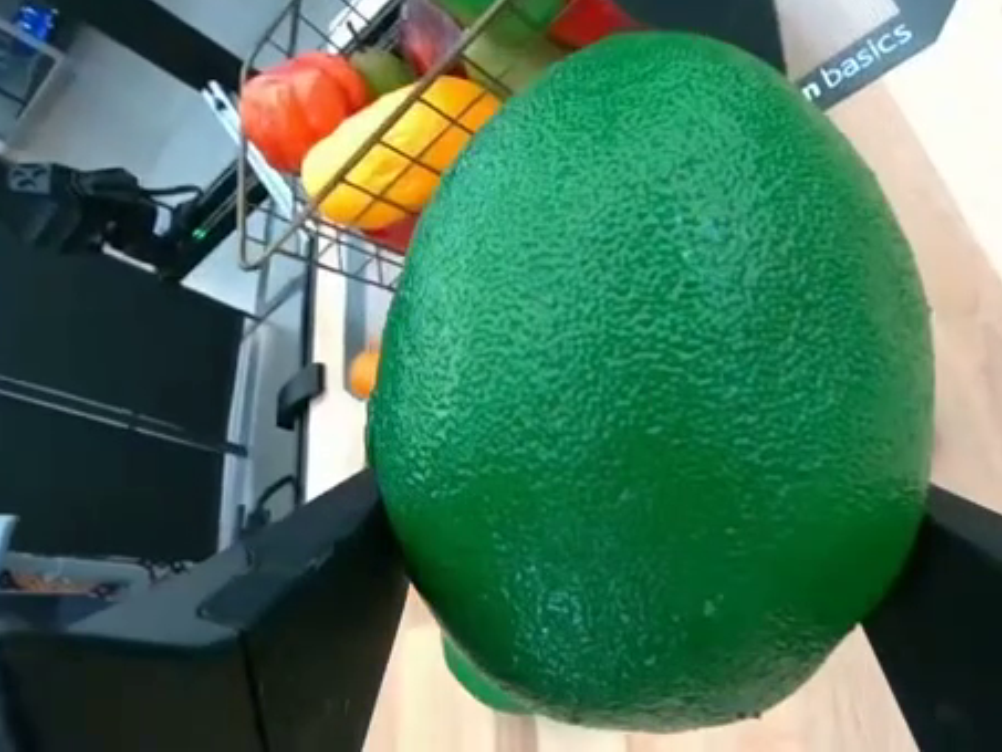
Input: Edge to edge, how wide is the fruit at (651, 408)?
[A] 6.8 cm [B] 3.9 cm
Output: A
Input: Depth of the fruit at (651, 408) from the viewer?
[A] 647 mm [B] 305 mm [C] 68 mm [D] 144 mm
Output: C
